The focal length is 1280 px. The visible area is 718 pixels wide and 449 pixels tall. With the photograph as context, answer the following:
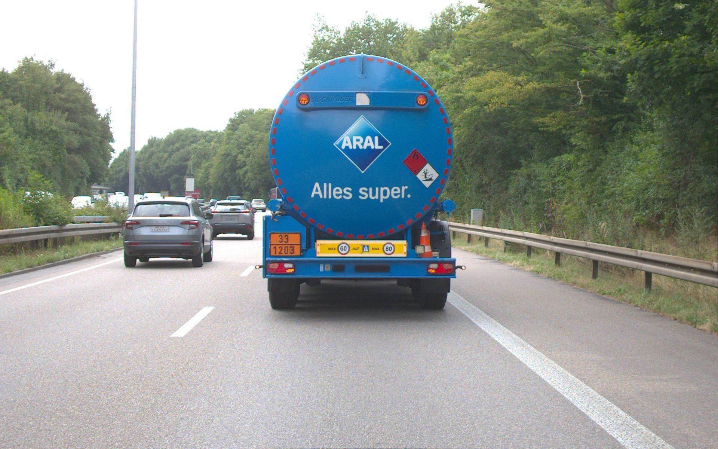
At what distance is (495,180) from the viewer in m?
57.4

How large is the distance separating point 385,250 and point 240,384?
16.6 ft

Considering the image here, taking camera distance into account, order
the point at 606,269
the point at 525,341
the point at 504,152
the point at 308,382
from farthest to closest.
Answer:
the point at 504,152 → the point at 606,269 → the point at 525,341 → the point at 308,382

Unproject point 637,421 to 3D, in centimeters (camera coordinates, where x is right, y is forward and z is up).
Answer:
(198, 902, -141)

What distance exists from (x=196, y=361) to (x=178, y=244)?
15539mm

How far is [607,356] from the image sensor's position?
1278 cm

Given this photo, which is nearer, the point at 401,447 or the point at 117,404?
the point at 401,447

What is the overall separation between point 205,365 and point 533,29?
101 feet

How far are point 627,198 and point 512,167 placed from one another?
17.9 m

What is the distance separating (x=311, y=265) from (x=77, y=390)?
220 inches

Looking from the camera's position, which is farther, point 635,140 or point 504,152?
point 504,152

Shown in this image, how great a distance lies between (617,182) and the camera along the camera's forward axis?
39283mm

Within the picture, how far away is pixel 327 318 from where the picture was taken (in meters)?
16.7

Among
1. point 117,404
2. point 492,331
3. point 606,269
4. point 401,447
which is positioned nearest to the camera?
point 401,447

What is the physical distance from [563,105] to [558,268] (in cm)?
2393

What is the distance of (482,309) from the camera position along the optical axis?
18067 millimetres

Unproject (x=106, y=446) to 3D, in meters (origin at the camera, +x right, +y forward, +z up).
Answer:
(-1.54, 7.87, -1.38)

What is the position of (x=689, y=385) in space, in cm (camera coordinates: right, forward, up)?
(280, 1080, -138)

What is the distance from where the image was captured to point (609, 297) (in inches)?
797

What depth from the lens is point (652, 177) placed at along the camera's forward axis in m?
34.6

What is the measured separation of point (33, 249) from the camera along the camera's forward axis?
101 feet

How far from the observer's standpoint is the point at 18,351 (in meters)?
12.8
